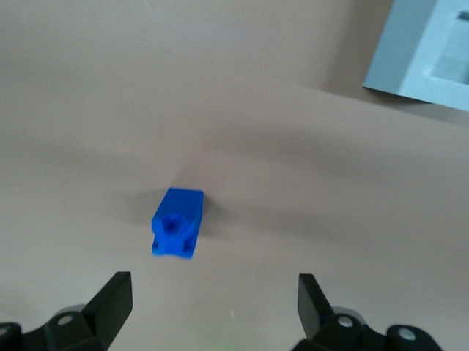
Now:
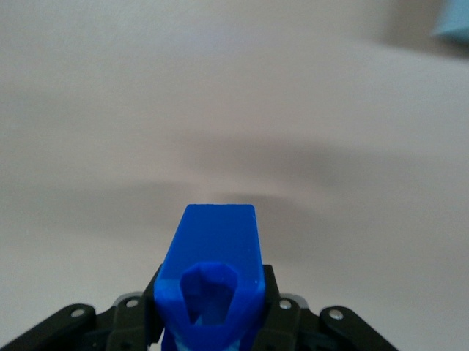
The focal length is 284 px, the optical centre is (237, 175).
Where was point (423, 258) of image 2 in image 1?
[362, 245]
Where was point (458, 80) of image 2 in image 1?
[386, 116]
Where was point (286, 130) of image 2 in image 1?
[259, 145]
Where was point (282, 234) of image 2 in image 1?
[255, 220]
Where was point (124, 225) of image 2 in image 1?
[138, 206]
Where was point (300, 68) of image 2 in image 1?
[271, 102]
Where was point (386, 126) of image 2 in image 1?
[333, 145]
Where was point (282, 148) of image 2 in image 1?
[256, 157]
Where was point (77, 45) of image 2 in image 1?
[114, 79]
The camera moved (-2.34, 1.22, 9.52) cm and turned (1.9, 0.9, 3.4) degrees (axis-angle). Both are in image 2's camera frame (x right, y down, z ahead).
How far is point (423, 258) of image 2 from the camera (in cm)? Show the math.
Same point in image 1: (362, 245)
Lens distortion: small
With the camera's turn undone = (362, 245) rotated by (-1.9, -0.9, -3.4) degrees = (362, 247)
Parallax in x = 362 − 423 = -61 px
Pixels from centre = 362 − 237 = 125 px
Depth = (focal length × move right − pixels from centre × move ahead) / parallax = (284 × (-2.34) − 125 × 9.52) / (-61) = (-664.56 − 1190) / (-61) = -1854.56 / (-61) = 30.4 cm
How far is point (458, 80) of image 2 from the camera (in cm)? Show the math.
Same point in image 1: (386, 116)
Lens distortion: small
With the camera's turn undone = (386, 116) rotated by (-1.9, -0.9, -3.4) degrees = (376, 118)
Parallax in x = 376 − 458 = -82 px
Pixels from centre = 376 − 237 = 139 px
Depth = (focal length × move right − pixels from centre × move ahead) / parallax = (284 × (-2.34) − 139 × 9.52) / (-82) = (-664.56 − 1323.28) / (-82) = -1987.84 / (-82) = 24.2 cm
